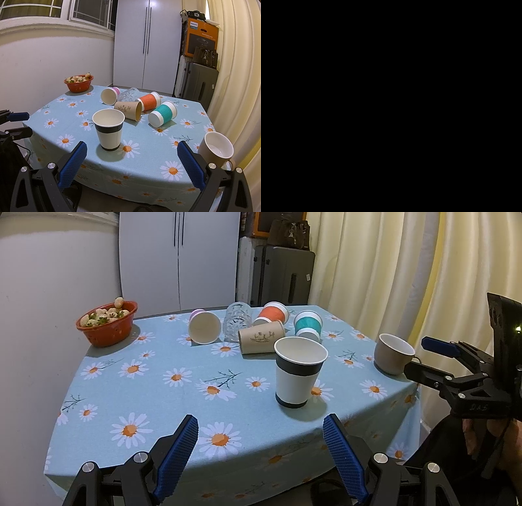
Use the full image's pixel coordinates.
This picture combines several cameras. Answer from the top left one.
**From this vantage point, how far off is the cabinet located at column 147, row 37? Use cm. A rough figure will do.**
roughly 143 cm

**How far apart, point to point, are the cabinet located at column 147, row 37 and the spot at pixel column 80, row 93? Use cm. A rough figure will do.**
roughly 137 cm

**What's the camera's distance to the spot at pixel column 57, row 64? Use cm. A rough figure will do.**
roughly 74 cm

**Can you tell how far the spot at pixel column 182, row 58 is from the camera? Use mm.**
roughly 1361 mm

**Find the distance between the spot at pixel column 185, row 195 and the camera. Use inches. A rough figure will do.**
roughly 8 in

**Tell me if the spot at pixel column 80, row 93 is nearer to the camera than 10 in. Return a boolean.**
false

